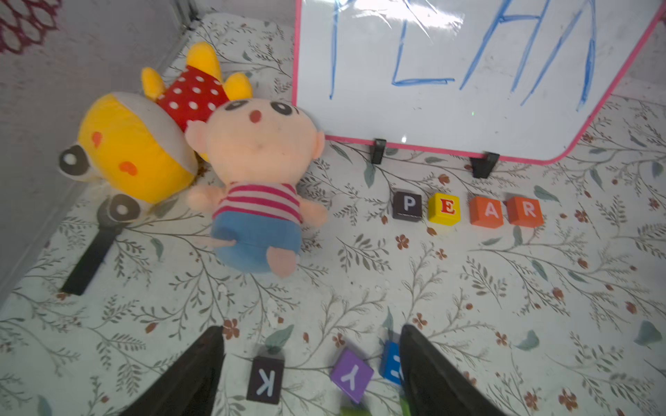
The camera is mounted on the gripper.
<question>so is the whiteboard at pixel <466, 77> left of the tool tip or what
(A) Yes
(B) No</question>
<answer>B</answer>
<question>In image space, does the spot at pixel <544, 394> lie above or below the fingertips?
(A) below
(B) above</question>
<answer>A</answer>
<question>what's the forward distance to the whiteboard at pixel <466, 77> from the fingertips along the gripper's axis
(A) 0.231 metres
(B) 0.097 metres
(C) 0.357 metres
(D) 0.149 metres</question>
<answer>A</answer>
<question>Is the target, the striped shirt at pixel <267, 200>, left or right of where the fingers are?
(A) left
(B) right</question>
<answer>A</answer>
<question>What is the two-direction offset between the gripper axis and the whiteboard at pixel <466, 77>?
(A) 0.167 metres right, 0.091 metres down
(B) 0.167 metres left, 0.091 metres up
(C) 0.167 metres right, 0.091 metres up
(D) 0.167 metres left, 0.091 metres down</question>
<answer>C</answer>
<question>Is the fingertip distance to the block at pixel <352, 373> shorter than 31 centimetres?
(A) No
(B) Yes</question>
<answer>B</answer>
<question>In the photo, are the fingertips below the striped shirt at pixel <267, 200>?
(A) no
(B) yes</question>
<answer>B</answer>
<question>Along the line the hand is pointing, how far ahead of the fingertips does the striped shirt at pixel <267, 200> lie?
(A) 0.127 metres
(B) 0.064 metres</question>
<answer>A</answer>
